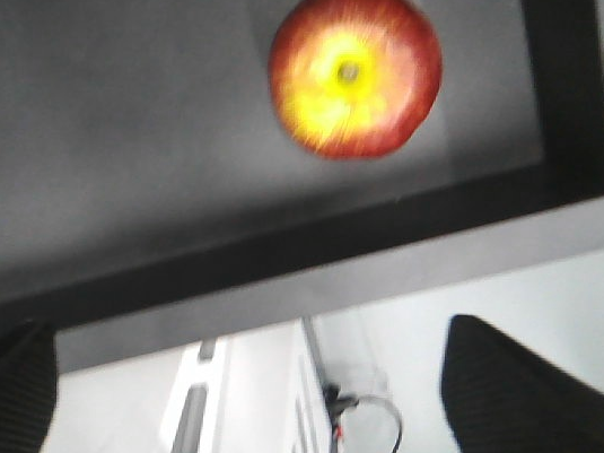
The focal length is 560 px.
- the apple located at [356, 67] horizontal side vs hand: right
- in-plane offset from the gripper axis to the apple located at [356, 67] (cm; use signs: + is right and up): 4, 5
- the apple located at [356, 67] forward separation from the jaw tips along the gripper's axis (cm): 12
